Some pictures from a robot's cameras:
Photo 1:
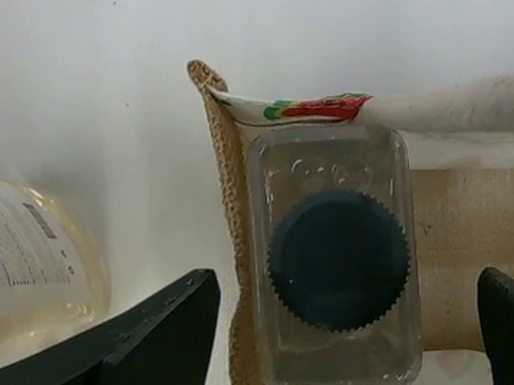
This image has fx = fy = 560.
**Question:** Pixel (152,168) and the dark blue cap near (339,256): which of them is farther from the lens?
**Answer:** pixel (152,168)

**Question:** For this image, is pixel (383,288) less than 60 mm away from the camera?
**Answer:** No

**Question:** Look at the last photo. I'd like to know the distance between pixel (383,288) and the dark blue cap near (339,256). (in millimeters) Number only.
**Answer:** 13

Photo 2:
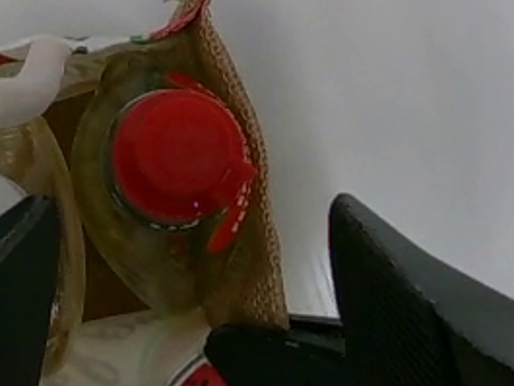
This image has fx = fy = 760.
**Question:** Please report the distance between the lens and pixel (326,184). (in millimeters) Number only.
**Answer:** 378

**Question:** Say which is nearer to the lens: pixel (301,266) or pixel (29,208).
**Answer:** pixel (29,208)

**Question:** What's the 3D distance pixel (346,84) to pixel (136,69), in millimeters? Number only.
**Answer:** 186

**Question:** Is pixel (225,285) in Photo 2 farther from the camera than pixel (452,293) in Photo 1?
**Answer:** No

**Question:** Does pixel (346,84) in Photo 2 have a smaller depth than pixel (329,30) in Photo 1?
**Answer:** No

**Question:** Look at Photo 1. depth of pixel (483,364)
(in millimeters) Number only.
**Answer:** 271

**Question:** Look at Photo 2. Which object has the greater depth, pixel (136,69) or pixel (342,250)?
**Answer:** pixel (136,69)

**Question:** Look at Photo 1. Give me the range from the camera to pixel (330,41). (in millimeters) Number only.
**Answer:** 326

